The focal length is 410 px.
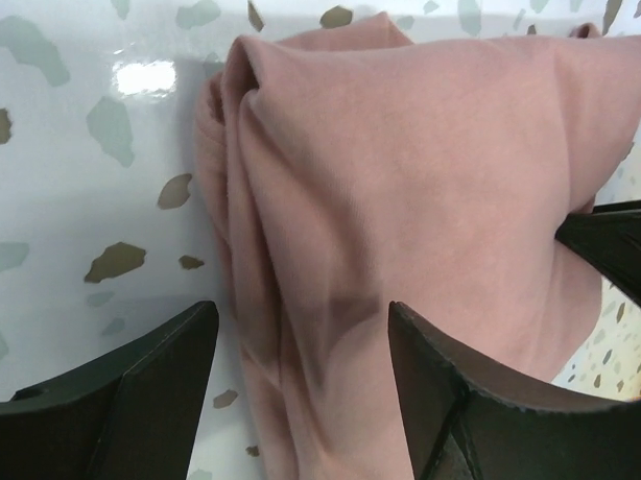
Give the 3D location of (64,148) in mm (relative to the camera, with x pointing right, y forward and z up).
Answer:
(-72, 114, 26)

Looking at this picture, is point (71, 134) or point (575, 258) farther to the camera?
point (575, 258)

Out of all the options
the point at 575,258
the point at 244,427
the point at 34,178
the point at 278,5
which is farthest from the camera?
the point at 575,258

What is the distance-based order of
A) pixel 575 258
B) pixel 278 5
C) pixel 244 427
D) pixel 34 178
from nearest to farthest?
pixel 34 178 < pixel 278 5 < pixel 244 427 < pixel 575 258

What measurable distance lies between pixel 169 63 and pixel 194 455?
14.9 cm

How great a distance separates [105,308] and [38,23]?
8.3 centimetres

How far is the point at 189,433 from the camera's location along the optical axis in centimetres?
11.6

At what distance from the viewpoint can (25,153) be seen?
4.34 inches

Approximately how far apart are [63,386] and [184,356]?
0.040 metres

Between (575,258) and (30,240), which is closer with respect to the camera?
(30,240)

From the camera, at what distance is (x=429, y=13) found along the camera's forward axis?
16.5 centimetres

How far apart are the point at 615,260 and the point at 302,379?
7.51 inches

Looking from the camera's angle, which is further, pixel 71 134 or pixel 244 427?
pixel 244 427

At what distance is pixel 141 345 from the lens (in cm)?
9.8

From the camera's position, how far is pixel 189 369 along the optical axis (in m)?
0.115

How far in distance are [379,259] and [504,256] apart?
0.251ft

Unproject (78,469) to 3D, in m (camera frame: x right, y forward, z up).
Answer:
(-0.038, 0.063, -0.036)

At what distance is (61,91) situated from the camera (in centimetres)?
11.0

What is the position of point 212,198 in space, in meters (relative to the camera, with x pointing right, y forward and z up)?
(-0.036, 0.135, 0.014)

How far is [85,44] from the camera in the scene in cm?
11.0

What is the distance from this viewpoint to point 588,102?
174 mm

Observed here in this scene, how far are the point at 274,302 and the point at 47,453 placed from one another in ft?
0.255

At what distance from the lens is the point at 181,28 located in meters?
0.121
